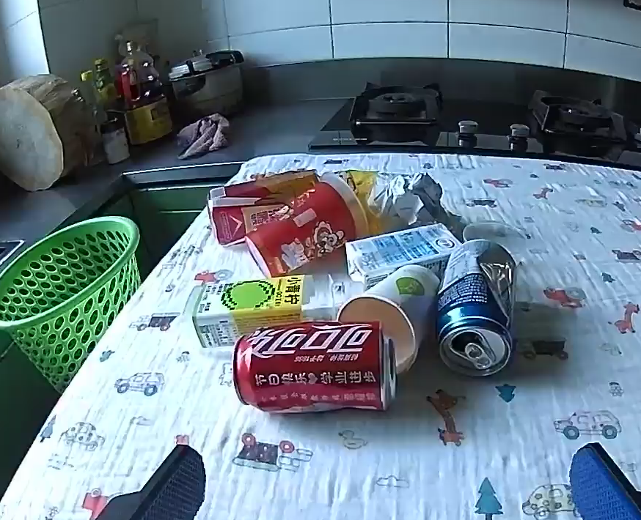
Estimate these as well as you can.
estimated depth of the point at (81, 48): 107.4 centimetres.
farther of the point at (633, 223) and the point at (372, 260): The point at (633, 223).
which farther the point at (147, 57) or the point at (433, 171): The point at (147, 57).
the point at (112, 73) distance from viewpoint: 111.8 centimetres.
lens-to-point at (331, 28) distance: 119.0 centimetres.
